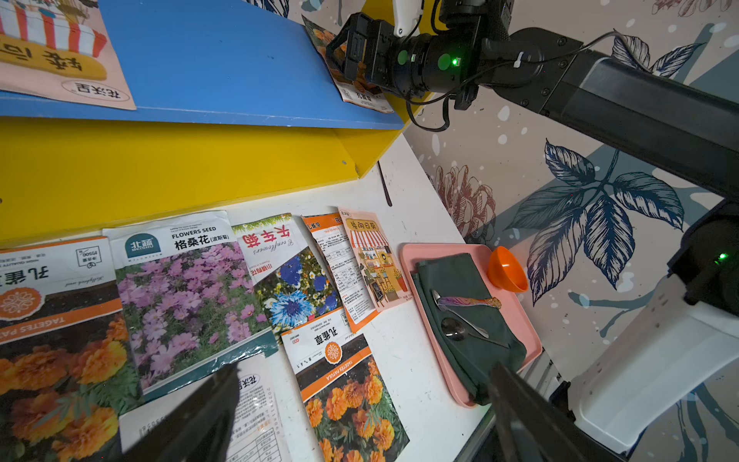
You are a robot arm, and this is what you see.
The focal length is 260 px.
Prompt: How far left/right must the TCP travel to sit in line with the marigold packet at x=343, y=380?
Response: 0.026 m left

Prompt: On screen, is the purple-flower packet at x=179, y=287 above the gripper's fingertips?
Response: yes

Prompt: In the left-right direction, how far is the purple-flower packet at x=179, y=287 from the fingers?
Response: 0.184 m left

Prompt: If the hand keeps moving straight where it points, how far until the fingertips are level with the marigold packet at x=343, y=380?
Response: approx. 0.139 m

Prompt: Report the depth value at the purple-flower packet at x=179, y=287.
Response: approx. 0.259 m

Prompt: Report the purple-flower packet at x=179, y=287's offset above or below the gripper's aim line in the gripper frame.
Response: 0.081 m down

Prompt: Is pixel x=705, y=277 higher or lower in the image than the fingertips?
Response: higher

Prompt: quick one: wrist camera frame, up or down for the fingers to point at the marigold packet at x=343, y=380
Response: down

